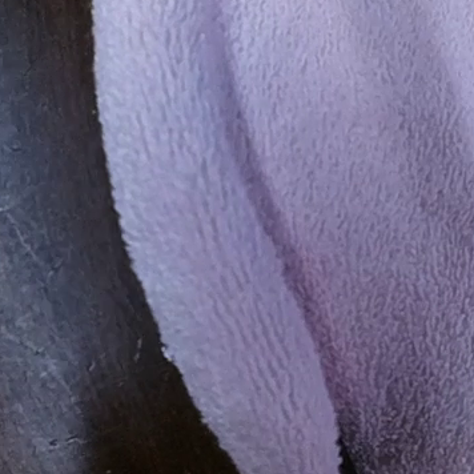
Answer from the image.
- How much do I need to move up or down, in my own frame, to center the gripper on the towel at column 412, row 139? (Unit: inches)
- Up 2.3 inches
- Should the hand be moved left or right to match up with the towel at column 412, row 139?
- Right
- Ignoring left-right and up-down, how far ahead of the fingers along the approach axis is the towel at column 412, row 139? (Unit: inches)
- About 1.6 inches
